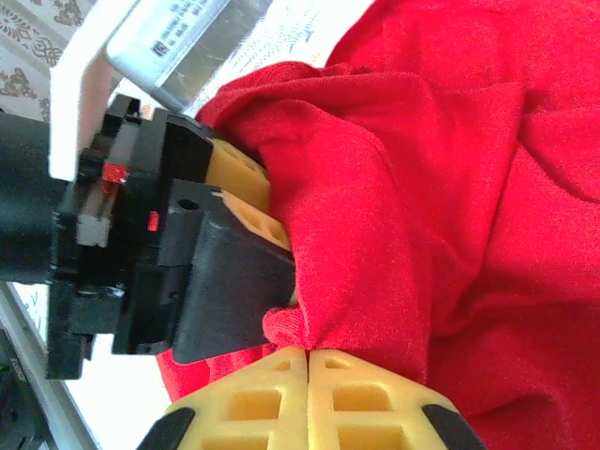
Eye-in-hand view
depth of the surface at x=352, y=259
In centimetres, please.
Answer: Somewhere near 10.7cm.
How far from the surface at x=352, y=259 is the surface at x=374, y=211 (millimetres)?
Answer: I get 24mm.
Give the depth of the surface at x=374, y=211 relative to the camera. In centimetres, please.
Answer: Close to 12.3cm.
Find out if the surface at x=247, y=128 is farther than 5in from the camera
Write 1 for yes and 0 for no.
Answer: 1
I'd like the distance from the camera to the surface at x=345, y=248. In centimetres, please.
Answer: 10.9cm.
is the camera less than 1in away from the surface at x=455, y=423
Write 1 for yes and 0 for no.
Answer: 0
